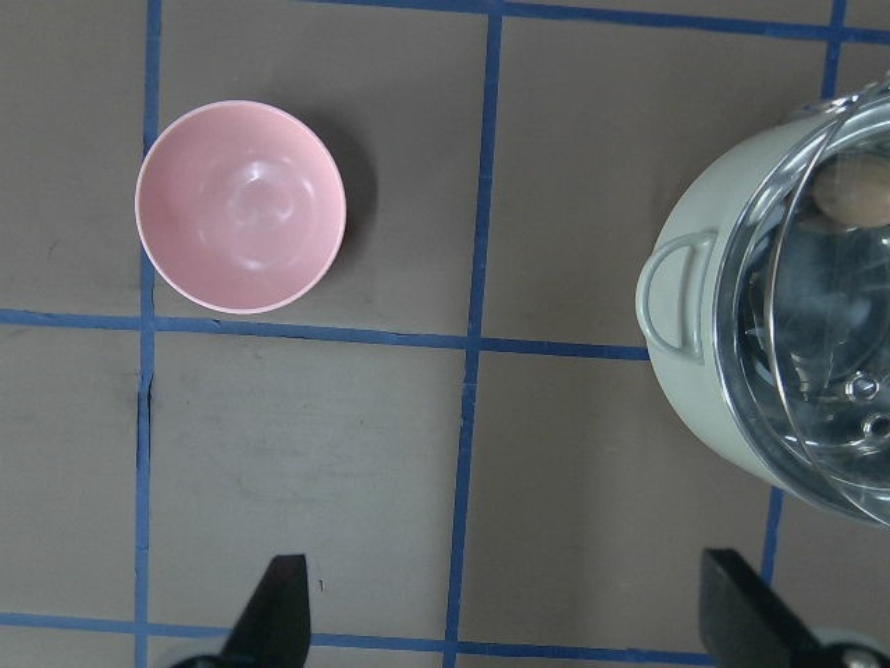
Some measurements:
[request] For the next grasp on the lid @ (826,291), shift left or shift right?
[reply] Right
[request] Gripper vs the lid @ (826,291) in the camera picture: move up or move down to point straight at it?
[reply] Up
[request] What forward advance puts the fingertips level with the lid @ (826,291), in mm?
[reply] 278 mm
